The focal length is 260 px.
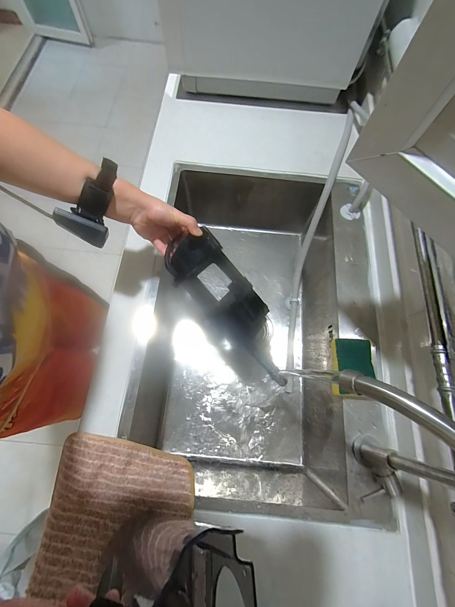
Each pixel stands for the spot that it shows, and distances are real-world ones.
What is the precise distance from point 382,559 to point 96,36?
2.646 metres

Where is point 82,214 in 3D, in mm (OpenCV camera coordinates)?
(-202, -124, 363)

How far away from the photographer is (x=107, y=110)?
1669 mm

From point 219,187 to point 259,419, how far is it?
0.570m

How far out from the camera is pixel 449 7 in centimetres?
16.2

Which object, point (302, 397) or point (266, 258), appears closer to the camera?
point (302, 397)

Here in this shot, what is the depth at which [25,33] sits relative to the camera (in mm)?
1635

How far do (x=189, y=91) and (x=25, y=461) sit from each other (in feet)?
4.586

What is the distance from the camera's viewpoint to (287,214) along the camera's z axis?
705 millimetres

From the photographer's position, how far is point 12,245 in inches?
10.88

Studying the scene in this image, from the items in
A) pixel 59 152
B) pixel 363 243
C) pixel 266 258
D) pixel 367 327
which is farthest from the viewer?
pixel 266 258

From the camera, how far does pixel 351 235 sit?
56.8cm

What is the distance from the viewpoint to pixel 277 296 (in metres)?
0.711

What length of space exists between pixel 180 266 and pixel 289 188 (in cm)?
37.2

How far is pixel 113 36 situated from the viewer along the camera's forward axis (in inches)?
66.43

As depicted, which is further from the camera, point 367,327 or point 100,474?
point 367,327

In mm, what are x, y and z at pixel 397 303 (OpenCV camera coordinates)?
(307, 0, 469)

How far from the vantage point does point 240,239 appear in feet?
2.507

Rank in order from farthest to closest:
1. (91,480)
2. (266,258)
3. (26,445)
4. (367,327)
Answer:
1. (26,445)
2. (266,258)
3. (367,327)
4. (91,480)

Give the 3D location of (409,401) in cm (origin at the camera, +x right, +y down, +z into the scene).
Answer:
(15.0, 8.1, 21.5)

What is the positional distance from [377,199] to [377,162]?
1.352 feet

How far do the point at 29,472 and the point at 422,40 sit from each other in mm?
1488
